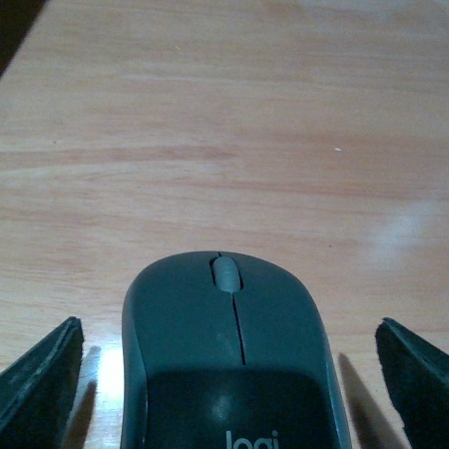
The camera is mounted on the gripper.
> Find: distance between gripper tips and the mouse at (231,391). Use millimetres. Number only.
16
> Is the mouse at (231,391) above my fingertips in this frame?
no
